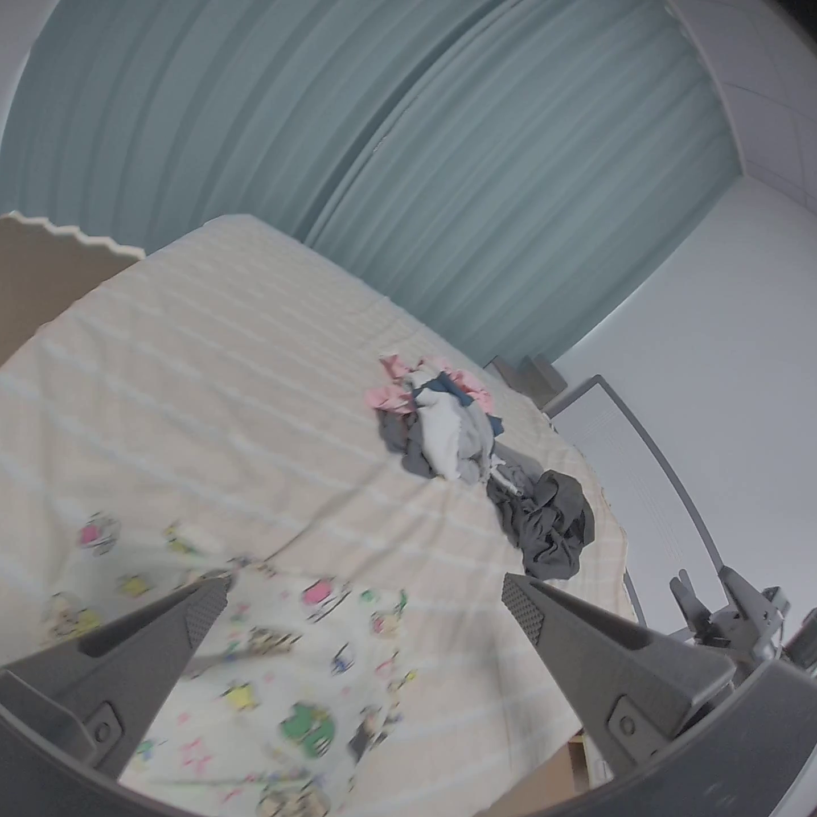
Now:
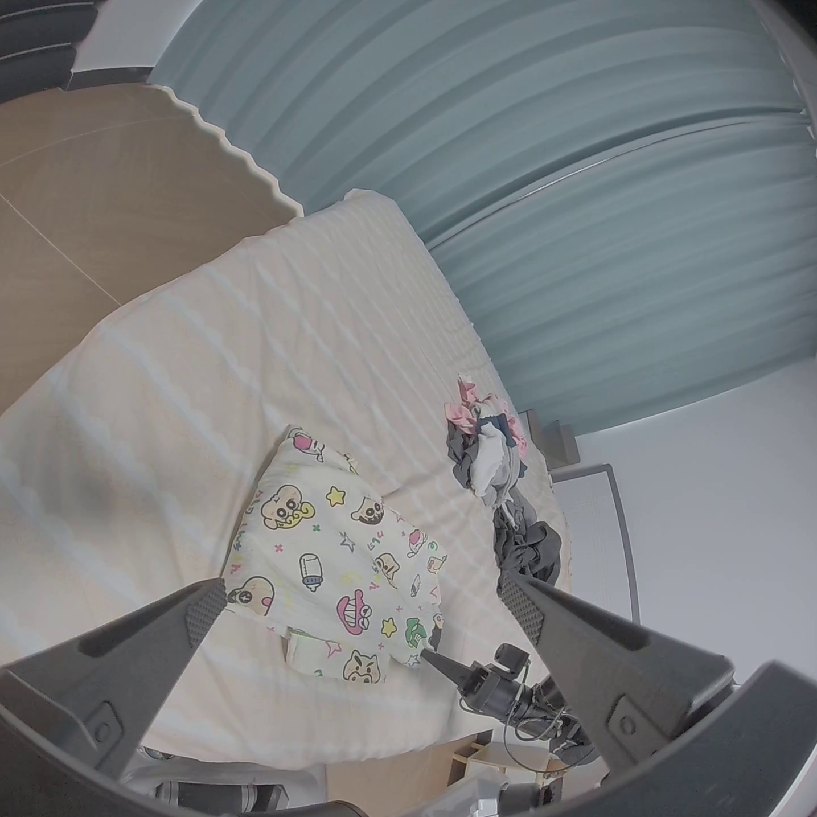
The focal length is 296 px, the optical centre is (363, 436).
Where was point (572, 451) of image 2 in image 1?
[555, 378]
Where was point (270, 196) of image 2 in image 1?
hidden
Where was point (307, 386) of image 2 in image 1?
[117, 453]
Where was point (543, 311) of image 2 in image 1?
[457, 252]
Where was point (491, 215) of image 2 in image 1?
[355, 181]
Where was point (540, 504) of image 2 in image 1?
[543, 448]
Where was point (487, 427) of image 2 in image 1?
[424, 395]
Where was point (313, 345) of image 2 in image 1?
[124, 399]
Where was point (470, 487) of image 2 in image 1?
[436, 473]
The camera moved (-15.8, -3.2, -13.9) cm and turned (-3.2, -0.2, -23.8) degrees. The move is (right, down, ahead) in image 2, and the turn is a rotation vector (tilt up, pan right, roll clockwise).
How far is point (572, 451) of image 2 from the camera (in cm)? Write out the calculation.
Match in image 1: (555, 378)
Lens distortion: too large to triangulate
Depth ~ 184.5 cm
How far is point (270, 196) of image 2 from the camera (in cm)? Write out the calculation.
Match in image 1: hidden, so can't triangulate
Depth ~ 113.0 cm
